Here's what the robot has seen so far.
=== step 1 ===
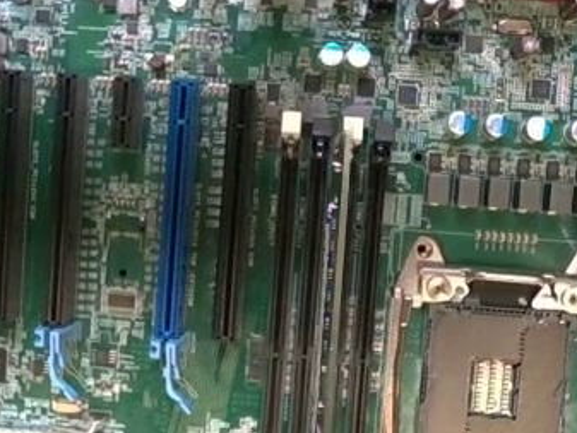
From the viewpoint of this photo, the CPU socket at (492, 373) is 0.242 m away.
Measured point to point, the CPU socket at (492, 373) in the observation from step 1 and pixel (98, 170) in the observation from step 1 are 0.159 m apart.
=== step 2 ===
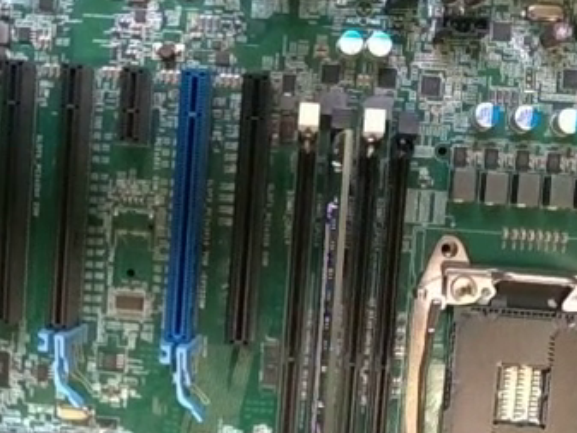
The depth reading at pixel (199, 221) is 0.227 m.
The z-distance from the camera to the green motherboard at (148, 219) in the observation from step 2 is 0.233 m.
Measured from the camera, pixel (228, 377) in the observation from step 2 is 0.234 m away.
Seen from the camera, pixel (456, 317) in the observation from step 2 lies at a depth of 0.229 m.
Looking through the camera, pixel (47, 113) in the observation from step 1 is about 0.243 m away.
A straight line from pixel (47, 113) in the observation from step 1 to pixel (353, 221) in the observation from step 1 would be 0.118 m long.
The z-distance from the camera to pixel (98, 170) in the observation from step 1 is 0.244 m.
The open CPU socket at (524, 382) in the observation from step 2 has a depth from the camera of 0.230 m.
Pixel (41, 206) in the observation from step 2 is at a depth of 0.232 m.
